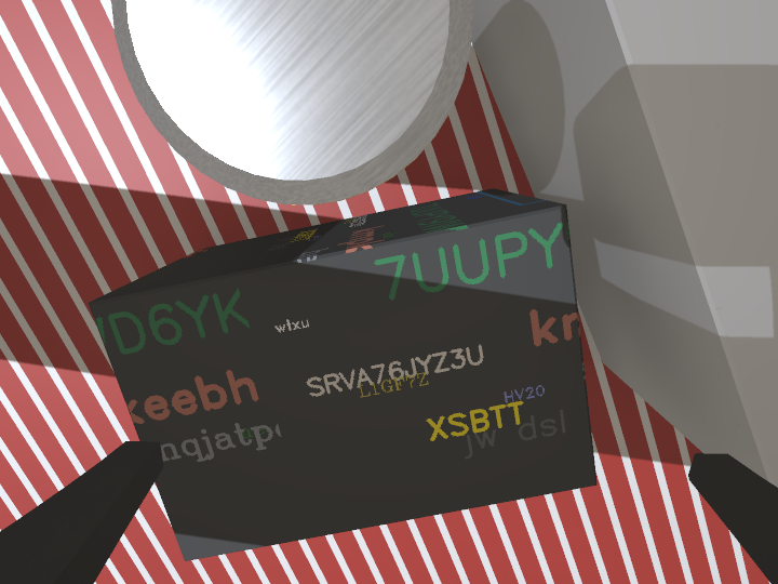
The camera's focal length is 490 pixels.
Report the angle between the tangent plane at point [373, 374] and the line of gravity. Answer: About 90 degrees
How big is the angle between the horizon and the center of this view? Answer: About 75 degrees
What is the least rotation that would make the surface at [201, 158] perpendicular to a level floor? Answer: About 45 degrees
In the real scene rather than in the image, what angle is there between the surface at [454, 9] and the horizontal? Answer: About 44 degrees
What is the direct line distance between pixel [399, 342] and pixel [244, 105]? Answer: About 3.0 inches
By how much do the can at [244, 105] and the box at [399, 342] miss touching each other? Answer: About 0.6 inches
